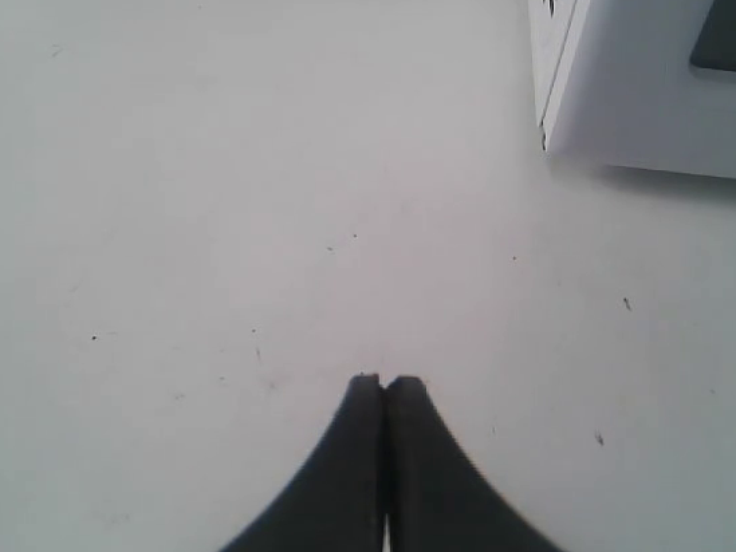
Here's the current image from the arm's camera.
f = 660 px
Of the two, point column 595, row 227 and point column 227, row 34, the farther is point column 227, row 34.
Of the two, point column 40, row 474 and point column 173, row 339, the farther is point column 173, row 339.
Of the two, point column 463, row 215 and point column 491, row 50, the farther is point column 491, row 50.
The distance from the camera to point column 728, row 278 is 33.1 centimetres.
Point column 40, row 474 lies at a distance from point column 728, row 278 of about 32.1 centimetres.
